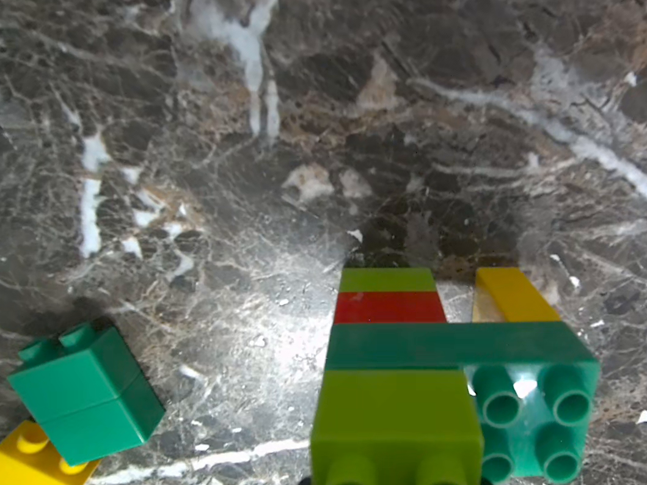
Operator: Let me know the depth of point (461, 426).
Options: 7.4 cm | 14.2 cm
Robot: 7.4 cm
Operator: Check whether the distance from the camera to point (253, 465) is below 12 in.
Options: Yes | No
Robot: Yes
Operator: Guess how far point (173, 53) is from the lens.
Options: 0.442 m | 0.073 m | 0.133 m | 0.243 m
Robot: 0.133 m
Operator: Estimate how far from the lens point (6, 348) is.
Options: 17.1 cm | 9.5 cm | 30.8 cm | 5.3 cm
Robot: 17.1 cm
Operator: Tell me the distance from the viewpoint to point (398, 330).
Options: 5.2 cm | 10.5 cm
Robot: 10.5 cm
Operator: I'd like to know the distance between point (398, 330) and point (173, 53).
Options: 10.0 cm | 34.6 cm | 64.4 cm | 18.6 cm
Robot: 10.0 cm
